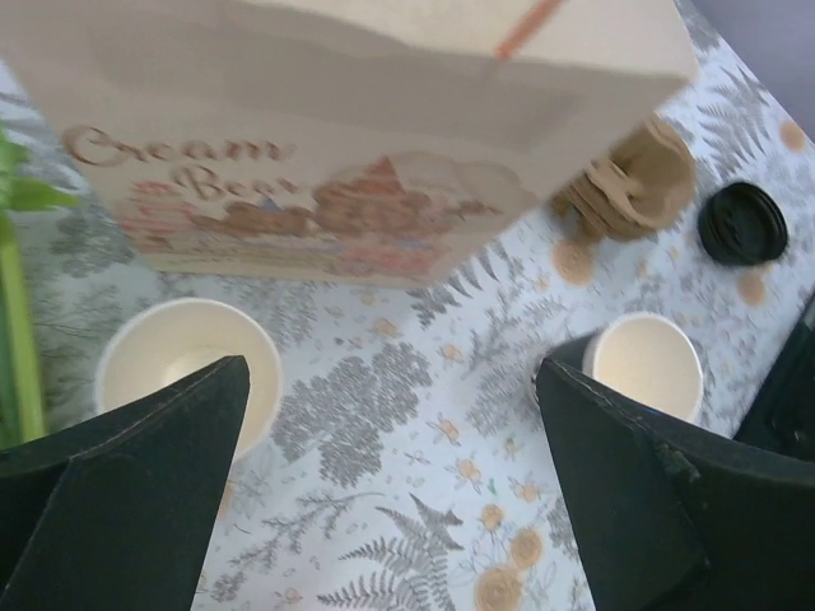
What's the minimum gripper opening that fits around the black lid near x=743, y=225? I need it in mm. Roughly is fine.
91 mm

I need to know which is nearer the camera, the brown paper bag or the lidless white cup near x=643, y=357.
the brown paper bag

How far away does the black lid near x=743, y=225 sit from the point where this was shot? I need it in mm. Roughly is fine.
500 mm

